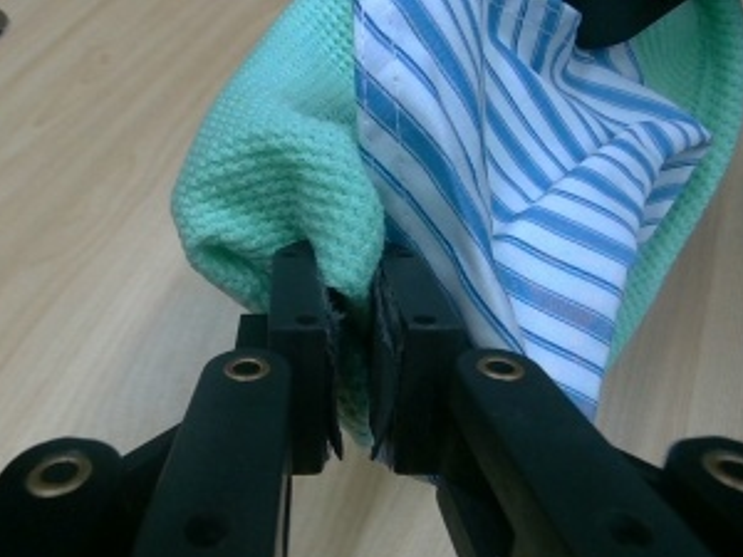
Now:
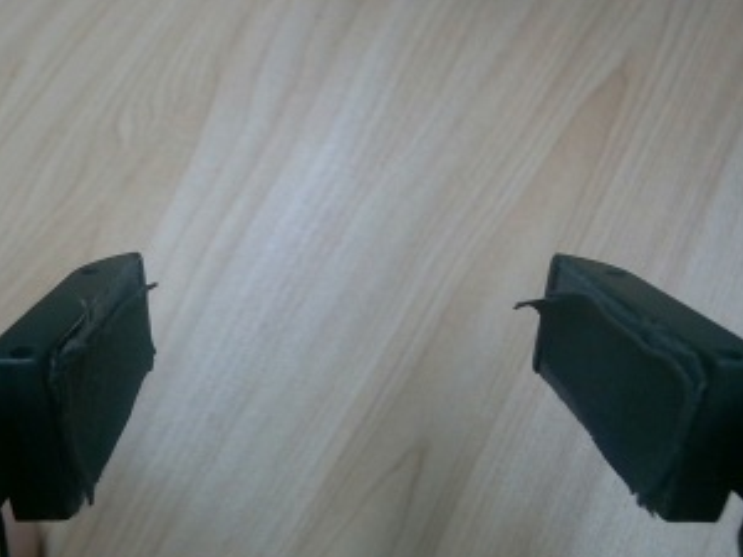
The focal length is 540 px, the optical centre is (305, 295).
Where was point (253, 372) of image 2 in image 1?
out of view
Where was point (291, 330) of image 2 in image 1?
out of view
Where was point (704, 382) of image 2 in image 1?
on the gripper
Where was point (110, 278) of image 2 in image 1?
on the gripper
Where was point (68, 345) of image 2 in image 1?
on the gripper
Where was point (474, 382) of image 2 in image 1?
out of view
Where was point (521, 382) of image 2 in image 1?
out of view
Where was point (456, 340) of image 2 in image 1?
out of view
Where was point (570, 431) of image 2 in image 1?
out of view
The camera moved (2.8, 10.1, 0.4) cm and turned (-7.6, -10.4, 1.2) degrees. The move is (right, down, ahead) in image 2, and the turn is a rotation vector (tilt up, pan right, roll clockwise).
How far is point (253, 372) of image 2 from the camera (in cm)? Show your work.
Same point in image 1: out of view, so can't triangulate
Depth ≈ 16.5 cm
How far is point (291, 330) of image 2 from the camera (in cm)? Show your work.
Same point in image 1: out of view, so can't triangulate
Depth ≈ 16.8 cm
